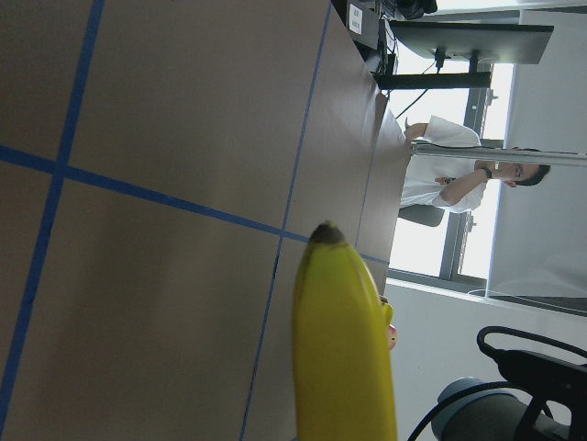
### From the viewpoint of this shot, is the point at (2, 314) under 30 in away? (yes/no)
yes

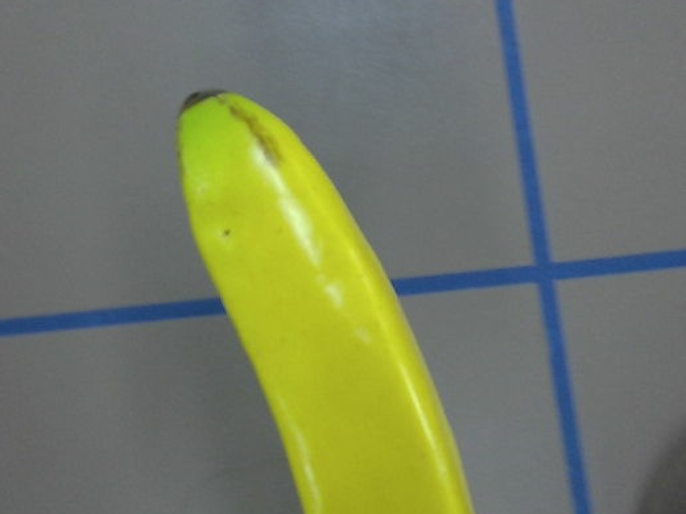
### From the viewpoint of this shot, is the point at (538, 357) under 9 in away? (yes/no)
no

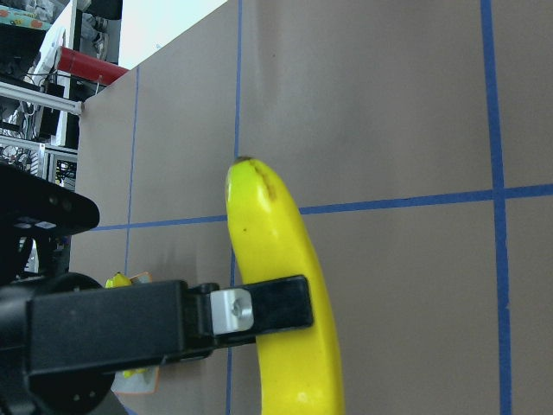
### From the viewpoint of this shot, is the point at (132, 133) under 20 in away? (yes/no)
no

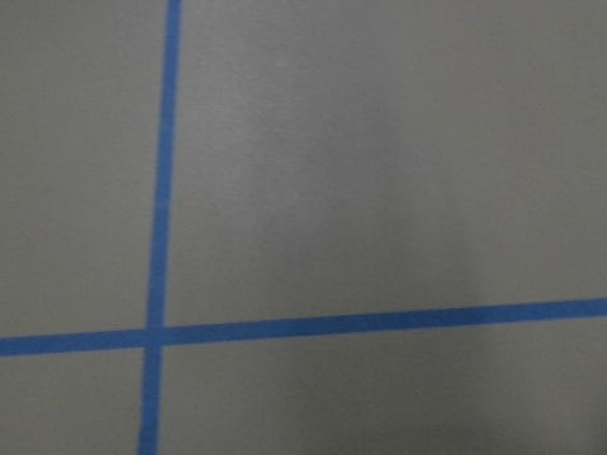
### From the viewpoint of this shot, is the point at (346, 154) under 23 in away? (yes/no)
yes

